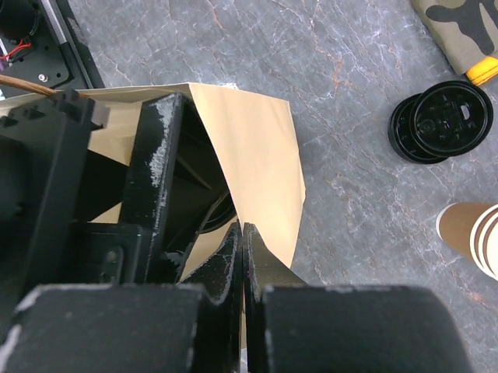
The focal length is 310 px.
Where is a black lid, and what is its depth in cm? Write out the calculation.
Position in the image: (452, 114)
Edge pixels: (451, 81), (451, 155)
Size in the image = 155 - 81 = 74 px
Real size ~ 8.8 cm
Distance = focal length * real size / size in the image = 310 * 8.8 / 74 = 36.9 cm
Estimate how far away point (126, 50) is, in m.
0.420
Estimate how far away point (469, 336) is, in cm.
43.0
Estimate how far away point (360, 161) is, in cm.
41.7
